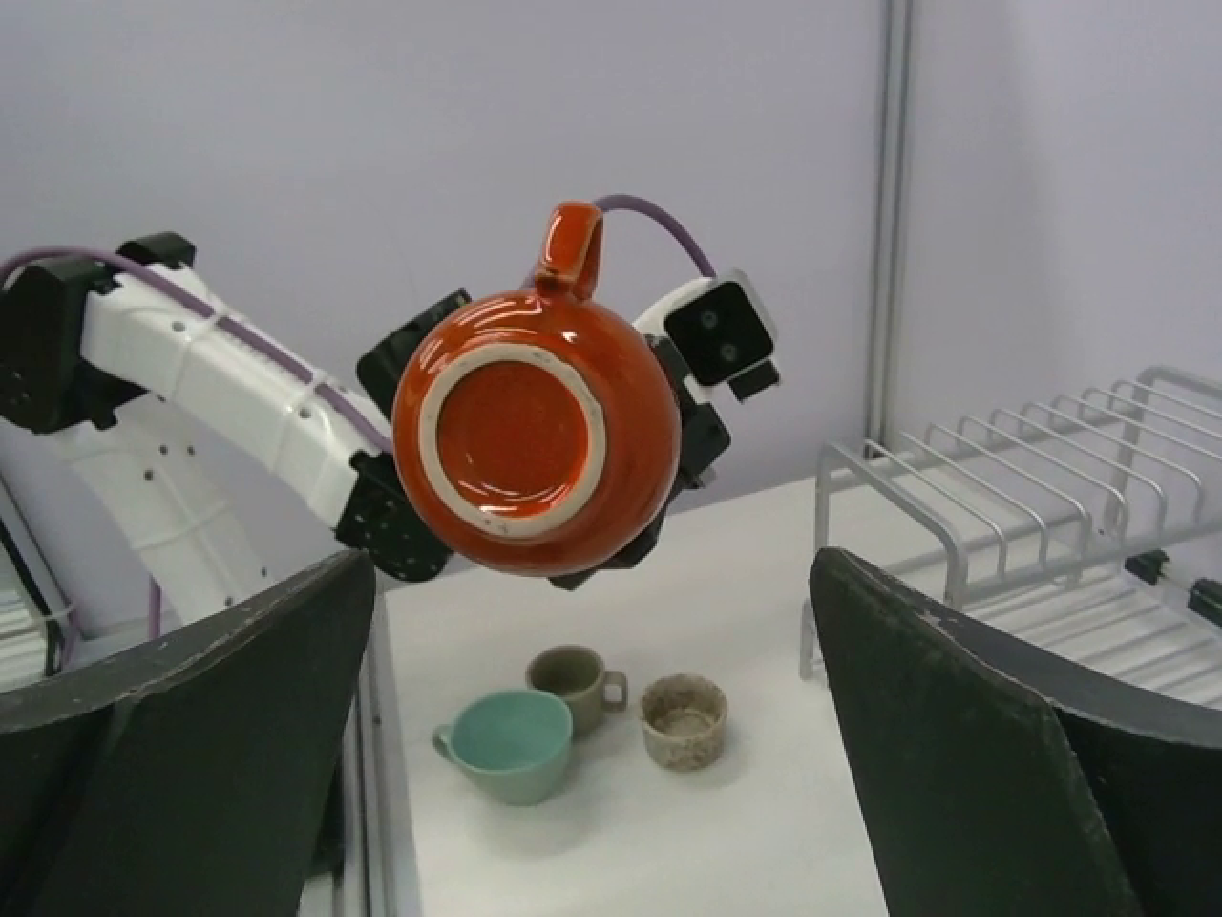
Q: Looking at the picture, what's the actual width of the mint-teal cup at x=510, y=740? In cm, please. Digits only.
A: 9.3
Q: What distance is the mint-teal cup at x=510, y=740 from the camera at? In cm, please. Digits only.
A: 59.2
